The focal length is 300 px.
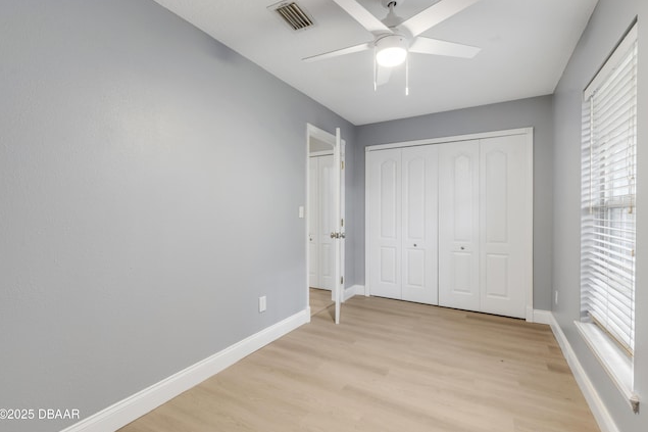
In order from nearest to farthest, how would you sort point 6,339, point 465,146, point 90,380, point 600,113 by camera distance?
point 6,339
point 90,380
point 600,113
point 465,146

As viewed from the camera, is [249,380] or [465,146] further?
[465,146]

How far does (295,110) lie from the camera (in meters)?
3.14

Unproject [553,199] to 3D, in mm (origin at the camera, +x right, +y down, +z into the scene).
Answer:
(2366, -169, 3125)

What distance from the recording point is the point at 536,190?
331 cm

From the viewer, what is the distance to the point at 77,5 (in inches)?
59.3

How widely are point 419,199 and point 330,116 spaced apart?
157cm

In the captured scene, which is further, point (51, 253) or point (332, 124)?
point (332, 124)

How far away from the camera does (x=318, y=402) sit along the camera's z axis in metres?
1.91

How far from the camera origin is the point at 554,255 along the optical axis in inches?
121

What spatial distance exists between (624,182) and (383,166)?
2720mm

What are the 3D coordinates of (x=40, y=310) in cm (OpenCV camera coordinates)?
(-131, 44, 139)

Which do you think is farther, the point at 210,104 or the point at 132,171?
the point at 210,104

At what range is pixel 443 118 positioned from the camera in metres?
3.79

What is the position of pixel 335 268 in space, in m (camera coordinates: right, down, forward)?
(0.12, 0.55, 3.21)

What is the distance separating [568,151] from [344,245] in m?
2.60

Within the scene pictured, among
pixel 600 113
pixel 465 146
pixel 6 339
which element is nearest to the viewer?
pixel 6 339

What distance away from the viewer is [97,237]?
160 centimetres

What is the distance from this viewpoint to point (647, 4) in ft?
4.00

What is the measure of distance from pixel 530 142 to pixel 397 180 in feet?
4.99

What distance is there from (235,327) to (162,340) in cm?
61

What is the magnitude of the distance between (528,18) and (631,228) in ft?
4.69

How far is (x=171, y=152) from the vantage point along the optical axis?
197 cm
